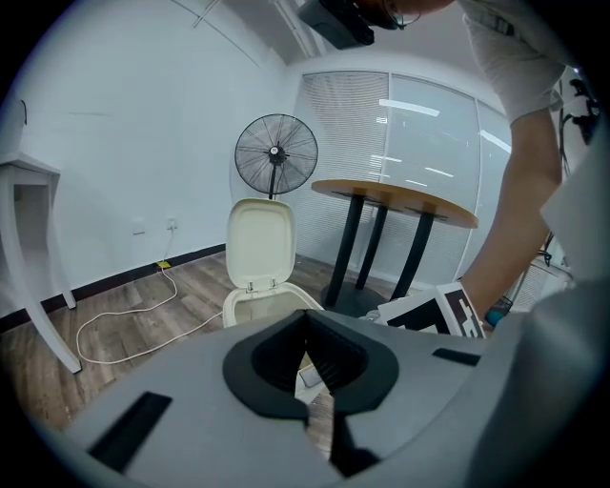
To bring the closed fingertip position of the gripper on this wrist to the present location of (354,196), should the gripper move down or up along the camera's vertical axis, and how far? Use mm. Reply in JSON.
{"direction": "up", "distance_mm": 310}

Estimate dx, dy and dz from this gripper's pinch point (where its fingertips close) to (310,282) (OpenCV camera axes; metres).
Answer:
(0.025, 0.290, 1.132)

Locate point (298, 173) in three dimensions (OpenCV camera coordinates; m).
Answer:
(-0.076, -0.696, 1.356)

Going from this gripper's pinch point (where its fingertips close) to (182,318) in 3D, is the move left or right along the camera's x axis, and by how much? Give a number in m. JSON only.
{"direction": "left", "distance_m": 0.693}

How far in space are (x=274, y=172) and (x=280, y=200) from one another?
44.9 centimetres

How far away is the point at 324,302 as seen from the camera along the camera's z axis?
1.004m

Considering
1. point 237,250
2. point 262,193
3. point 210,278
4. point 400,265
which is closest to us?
point 237,250

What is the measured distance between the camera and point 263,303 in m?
0.390

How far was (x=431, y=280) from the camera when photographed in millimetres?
1284

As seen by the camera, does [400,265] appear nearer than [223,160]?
No

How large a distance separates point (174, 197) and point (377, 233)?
1.685m

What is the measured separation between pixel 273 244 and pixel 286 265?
0.260 ft

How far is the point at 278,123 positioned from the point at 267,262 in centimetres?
145.8

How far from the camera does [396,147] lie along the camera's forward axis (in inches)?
47.69

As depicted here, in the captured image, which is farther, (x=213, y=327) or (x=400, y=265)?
(x=400, y=265)

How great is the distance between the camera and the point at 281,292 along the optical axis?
40.2 cm

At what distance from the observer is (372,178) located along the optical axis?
1380mm

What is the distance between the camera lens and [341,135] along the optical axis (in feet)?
4.520

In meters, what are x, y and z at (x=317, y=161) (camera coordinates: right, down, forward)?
(0.132, -0.951, 1.536)

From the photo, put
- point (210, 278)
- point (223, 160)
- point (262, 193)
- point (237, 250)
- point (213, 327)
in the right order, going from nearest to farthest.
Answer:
point (237, 250) → point (213, 327) → point (210, 278) → point (223, 160) → point (262, 193)

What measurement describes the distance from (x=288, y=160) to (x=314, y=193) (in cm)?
47.0

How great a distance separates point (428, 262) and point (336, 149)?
1596mm

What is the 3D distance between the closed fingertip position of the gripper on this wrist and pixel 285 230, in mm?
310

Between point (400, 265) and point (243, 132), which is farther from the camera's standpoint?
point (400, 265)

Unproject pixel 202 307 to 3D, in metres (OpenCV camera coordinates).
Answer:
(-0.633, 0.390, 0.728)

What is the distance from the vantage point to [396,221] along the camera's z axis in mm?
1339

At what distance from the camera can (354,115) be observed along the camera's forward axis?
1.270 metres
